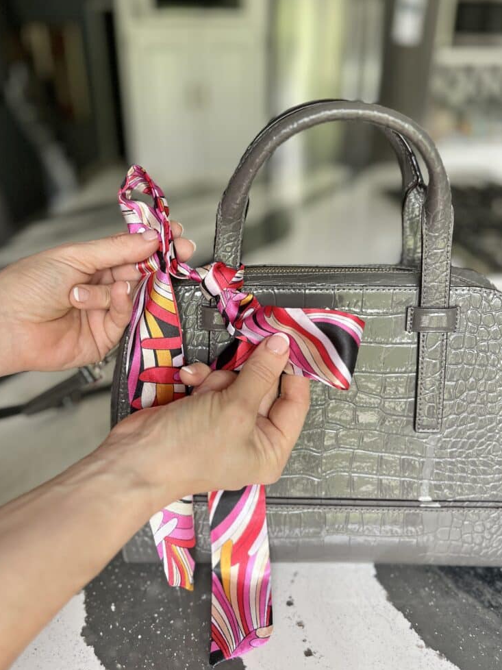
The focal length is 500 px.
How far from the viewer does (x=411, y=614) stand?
55 centimetres

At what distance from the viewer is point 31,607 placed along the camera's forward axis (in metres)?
0.34

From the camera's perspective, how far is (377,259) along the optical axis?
1.92 metres

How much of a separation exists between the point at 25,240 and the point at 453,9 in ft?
11.0

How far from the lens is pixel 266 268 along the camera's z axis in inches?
22.2

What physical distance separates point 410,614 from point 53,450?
0.56 meters

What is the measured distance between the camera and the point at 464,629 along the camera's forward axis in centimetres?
53

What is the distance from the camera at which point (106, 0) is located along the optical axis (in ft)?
12.9

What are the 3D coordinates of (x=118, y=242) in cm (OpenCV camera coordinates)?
(-15, -11, 59)

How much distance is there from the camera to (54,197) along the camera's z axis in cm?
298

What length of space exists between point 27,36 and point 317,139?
6.59 ft

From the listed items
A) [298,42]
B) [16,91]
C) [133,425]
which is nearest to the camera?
[133,425]

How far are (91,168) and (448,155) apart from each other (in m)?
2.73

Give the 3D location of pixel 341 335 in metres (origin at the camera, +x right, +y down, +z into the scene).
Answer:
(0.09, 0.00, 0.49)

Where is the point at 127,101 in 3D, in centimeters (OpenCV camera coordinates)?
(-90, -171, 368)

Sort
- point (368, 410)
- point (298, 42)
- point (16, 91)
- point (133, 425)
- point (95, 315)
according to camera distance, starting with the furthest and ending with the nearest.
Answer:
point (298, 42) → point (16, 91) → point (95, 315) → point (368, 410) → point (133, 425)

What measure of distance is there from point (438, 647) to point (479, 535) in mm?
132

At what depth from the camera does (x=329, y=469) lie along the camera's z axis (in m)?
0.57

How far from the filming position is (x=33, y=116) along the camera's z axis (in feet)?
9.10

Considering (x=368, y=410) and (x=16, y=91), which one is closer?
(x=368, y=410)

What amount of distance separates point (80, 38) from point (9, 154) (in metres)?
1.89

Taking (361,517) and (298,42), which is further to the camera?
(298,42)
